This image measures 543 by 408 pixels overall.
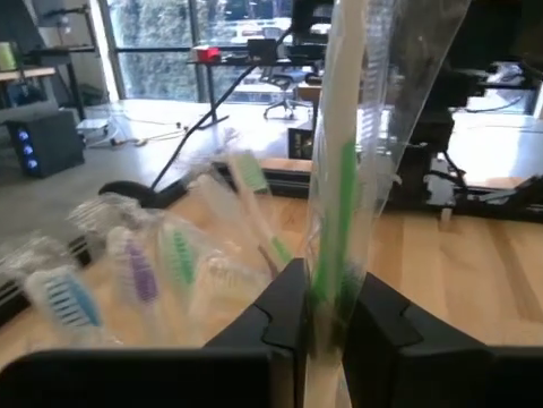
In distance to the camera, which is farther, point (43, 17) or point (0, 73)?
point (43, 17)

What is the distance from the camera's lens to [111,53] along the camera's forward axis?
5.014m

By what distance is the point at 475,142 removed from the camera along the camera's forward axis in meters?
3.192

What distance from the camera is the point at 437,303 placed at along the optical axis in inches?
13.93

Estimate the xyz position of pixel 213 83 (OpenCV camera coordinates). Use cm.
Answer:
(-73.7, -153.4, 471.2)

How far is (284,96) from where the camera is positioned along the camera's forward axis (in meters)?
4.491

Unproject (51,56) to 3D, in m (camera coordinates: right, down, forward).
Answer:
(-2.151, -1.446, 3.670)

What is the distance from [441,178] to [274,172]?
0.921 ft

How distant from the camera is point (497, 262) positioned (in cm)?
40.9

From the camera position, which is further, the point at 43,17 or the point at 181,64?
the point at 181,64

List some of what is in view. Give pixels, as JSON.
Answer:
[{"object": "wrapped green toothbrush", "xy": [345, 194]}]

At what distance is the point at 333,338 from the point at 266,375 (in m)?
0.050

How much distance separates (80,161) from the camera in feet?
11.550

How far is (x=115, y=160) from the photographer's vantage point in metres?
3.581

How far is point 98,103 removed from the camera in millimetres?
4774

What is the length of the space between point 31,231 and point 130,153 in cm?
159.6

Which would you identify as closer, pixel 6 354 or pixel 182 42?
pixel 6 354

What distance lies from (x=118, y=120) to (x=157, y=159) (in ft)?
4.871
